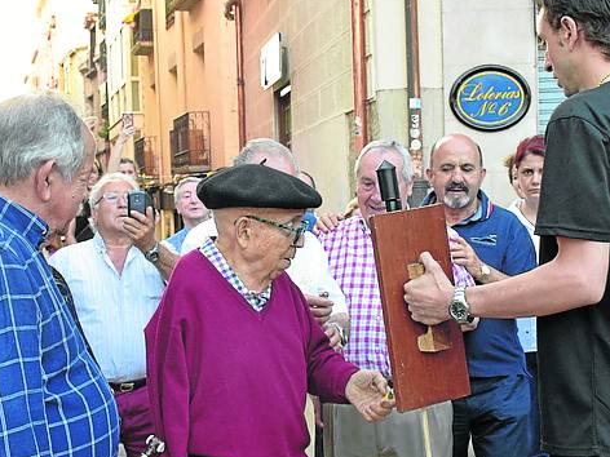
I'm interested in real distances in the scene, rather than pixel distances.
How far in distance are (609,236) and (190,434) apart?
1471mm

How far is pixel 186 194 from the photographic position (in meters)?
7.28

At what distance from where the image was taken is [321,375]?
12.2 feet

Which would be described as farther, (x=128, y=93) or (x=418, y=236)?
(x=128, y=93)

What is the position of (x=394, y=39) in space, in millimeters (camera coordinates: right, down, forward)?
(901, -1900, 10959)

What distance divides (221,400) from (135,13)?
28508mm

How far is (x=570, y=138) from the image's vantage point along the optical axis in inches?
109

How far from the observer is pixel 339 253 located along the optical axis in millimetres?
5014

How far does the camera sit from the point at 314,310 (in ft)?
14.6

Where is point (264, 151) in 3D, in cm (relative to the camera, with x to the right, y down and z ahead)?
(-20, -37, 530)

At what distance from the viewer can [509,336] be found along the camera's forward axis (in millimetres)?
5119

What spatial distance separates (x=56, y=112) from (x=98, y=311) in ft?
8.02

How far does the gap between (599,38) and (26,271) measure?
5.27 ft

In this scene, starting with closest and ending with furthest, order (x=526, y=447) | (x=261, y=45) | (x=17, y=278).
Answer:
(x=17, y=278) → (x=526, y=447) → (x=261, y=45)

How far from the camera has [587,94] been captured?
2834mm

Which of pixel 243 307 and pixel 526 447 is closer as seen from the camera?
pixel 243 307

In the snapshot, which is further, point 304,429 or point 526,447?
point 526,447

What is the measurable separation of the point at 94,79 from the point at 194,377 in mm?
46232

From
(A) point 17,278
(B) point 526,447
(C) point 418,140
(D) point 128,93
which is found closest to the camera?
(A) point 17,278

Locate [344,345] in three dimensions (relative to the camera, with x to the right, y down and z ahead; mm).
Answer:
(167, 495, 4603)

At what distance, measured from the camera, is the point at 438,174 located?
5.37 m

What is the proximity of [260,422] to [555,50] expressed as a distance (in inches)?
57.1

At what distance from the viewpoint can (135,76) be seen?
1349 inches
